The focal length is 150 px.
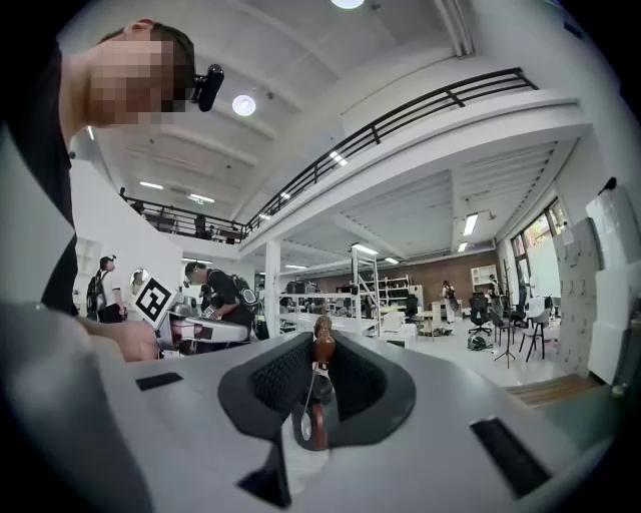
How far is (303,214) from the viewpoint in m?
2.415

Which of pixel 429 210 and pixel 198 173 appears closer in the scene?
pixel 429 210

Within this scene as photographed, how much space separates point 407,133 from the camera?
3.941 feet

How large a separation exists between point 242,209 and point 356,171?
19.714 feet

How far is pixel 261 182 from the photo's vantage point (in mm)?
4588

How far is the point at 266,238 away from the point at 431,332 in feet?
15.376

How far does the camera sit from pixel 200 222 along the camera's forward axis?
419.3 cm

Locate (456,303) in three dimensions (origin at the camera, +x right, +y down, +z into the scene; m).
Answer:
(4.328, 1.462, 3.782)

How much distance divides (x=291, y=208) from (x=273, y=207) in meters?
1.757

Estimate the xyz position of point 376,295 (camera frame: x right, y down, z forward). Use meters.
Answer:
(0.777, 0.533, 2.042)

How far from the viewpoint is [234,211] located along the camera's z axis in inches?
263.08

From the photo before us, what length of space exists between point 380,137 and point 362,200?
3.368 ft

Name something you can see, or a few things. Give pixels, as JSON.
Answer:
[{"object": "spoon", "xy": [306, 426]}]

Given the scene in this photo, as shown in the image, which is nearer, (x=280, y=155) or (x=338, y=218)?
(x=338, y=218)

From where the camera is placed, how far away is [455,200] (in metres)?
1.781

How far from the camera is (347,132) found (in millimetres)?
2380

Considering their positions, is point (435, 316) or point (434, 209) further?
point (435, 316)

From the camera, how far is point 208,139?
3510mm
